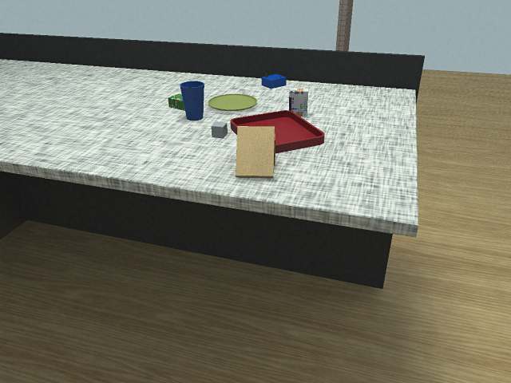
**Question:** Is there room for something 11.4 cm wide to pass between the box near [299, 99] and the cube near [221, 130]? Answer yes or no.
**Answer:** Yes

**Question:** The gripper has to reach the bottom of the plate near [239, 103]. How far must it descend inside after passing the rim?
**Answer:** About 0.9 cm

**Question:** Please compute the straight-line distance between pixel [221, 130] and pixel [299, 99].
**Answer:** About 25.9 cm

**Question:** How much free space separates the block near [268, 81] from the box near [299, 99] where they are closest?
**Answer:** About 25.3 cm

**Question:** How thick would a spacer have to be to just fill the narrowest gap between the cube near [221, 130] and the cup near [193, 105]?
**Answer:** About 10.6 cm

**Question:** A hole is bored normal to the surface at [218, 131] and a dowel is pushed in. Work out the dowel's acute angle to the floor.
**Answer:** About 1°

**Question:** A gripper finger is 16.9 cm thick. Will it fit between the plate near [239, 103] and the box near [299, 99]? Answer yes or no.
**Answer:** No

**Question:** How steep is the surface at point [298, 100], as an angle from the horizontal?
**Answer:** About 90°

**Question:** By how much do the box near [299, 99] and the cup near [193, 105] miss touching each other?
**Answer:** About 23.7 cm

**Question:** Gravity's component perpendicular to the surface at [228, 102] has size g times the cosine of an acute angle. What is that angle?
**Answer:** About 0°

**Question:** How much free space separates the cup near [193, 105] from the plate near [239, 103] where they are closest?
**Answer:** About 5.2 cm

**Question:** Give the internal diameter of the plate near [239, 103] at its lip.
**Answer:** About 14.7 cm

